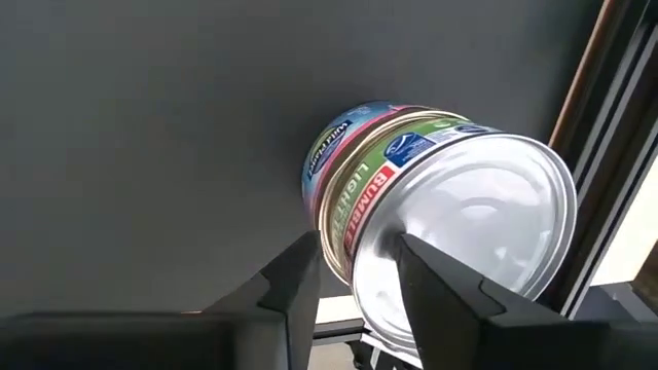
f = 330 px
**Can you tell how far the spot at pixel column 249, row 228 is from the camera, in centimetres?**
16.3 centimetres or so.

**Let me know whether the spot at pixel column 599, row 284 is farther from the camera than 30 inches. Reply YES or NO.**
NO.

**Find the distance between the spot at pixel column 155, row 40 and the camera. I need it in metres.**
Roughly 0.122 metres.

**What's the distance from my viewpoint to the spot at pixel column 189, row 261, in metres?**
Around 0.160 metres.

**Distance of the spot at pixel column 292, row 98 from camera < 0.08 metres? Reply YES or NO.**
NO.

